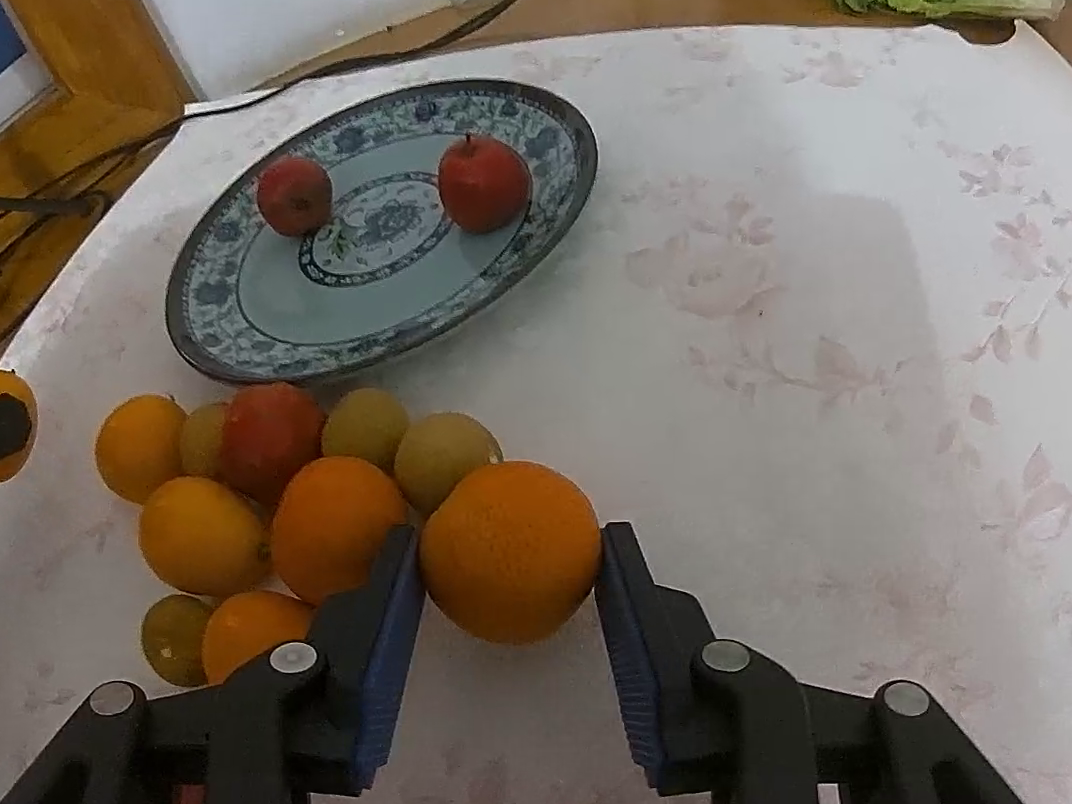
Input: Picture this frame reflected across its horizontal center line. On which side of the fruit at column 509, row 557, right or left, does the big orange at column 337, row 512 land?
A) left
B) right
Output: A
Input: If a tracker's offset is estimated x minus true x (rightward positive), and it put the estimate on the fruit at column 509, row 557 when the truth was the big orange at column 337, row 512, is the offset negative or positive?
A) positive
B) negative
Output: A
